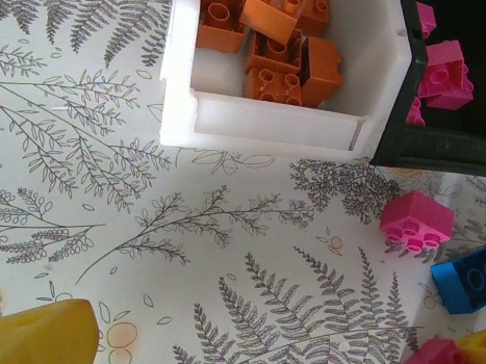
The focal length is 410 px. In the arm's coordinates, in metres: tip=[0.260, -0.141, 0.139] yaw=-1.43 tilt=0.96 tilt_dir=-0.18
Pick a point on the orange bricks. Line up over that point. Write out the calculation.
Orange bricks: pixel (265, 23)
Going straight down, the gripper lands at: (193, 338)
Offset right in the picture ≈ 0.020 m
Offset up in the picture ≈ 0.171 m
Picture right, in the arm's axes = (cos(yaw), sin(yaw)) = (cos(-1.43), sin(-1.43)) = (0.140, -0.990)
Picture up, in the arm's axes = (-sin(yaw), cos(yaw)) = (0.990, 0.140)
Move = offset right * picture right + offset up * picture up = 0.020 * (0.140, -0.990) + 0.171 * (0.990, 0.140) = (0.172, 0.004) m
Goal = tip + move = (0.260, -0.141) + (0.172, 0.004) = (0.432, -0.137) m
Length of the move = sqrt(0.172^2 + 0.004^2) = 0.172 m
Lined up before moving (within 0.02 m)? 0.172 >= 0.02, so no
